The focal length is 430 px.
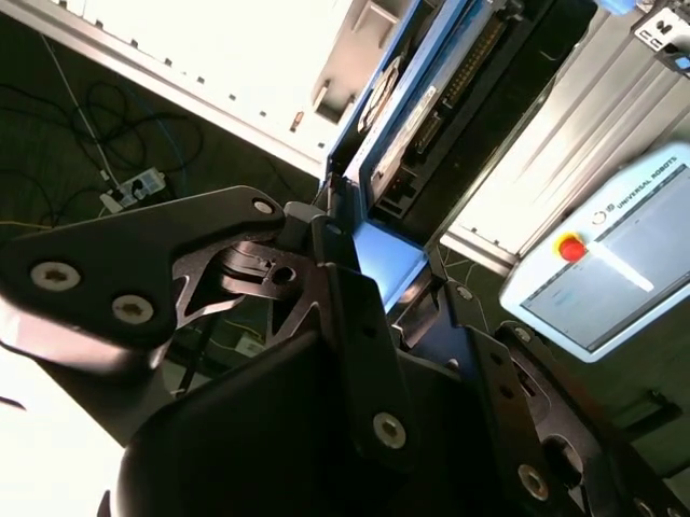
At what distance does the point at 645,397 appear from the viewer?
6.222 ft

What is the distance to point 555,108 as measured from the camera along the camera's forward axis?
0.502 m

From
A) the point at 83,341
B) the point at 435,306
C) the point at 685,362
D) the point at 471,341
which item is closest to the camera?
the point at 83,341

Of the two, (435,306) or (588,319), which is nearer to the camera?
(435,306)

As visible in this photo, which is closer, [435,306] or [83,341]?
[83,341]

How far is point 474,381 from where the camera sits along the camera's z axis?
9.0 centimetres

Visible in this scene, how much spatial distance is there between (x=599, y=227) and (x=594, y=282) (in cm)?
8.9

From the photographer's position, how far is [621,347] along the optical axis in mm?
1743

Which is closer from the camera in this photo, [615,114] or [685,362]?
[615,114]

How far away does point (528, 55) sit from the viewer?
0.355 ft

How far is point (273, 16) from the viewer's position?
45.8cm

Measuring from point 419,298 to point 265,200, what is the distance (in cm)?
5.6

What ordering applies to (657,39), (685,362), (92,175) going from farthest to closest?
(685,362)
(92,175)
(657,39)

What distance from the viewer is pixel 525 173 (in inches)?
21.38

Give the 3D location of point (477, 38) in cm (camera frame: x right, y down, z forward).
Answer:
(3.5, -5.7, 11.1)

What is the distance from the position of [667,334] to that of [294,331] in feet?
6.917

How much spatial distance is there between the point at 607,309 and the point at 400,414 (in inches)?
25.95

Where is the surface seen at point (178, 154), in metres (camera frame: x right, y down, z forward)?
(-0.533, -0.330, 1.374)

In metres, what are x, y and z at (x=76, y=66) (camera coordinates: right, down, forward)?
(-0.790, -0.563, 1.248)

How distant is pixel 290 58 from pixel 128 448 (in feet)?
1.611

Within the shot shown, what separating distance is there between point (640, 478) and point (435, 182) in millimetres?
85

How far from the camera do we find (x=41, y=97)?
129.3cm

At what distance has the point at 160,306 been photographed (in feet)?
0.228
